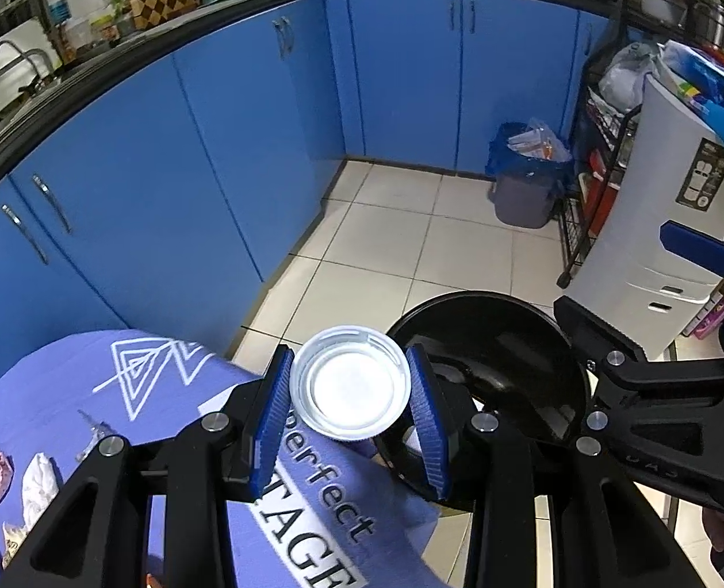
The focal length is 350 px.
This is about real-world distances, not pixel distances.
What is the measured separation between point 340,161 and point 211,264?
79.1 centimetres

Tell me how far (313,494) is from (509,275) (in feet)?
3.176

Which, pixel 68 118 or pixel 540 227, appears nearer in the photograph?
pixel 68 118

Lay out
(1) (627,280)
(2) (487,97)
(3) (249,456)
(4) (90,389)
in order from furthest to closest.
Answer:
(2) (487,97), (1) (627,280), (4) (90,389), (3) (249,456)

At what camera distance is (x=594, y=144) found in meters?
0.758

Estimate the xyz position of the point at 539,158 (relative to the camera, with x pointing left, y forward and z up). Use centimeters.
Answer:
(-52.6, 89.5, 39.0)

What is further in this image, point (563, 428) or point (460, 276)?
point (460, 276)

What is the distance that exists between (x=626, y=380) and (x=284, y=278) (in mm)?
1046

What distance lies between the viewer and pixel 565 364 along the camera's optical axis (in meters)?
0.315

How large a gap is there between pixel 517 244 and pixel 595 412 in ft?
3.658

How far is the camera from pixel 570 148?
3.106 ft

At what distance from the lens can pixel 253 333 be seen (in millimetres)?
968

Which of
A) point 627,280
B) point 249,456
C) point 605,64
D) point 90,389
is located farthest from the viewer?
point 605,64

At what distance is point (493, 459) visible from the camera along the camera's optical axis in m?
0.065

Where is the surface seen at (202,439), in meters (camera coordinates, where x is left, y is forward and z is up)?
(0.036, 0.069, -0.033)

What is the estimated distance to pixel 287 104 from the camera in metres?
0.852

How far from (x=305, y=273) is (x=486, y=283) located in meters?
0.548

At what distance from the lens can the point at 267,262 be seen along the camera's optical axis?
3.270 feet

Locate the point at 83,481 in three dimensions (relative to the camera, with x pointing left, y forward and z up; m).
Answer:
(0.057, 0.049, -0.041)

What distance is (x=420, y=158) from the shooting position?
1.309 meters

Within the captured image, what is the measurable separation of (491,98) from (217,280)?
3.346ft

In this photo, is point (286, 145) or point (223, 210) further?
point (286, 145)

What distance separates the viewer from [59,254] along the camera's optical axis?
0.378m
